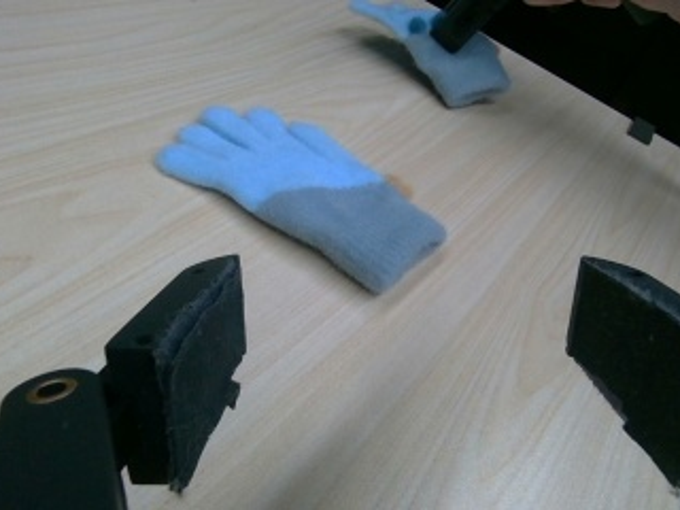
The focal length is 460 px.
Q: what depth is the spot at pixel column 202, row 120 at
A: roughly 24.2 cm
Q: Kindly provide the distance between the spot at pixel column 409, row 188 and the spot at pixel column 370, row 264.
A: roughly 8.2 cm
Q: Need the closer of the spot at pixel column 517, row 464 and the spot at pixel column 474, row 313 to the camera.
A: the spot at pixel column 517, row 464
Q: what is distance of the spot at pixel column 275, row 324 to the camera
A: roughly 17.6 cm
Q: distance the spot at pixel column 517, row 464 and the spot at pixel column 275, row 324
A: roughly 10.1 cm
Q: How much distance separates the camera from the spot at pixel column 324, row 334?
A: roughly 17.8 cm
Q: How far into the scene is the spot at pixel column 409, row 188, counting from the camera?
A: roughly 25.3 cm
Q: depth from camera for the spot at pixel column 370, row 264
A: roughly 18.7 cm
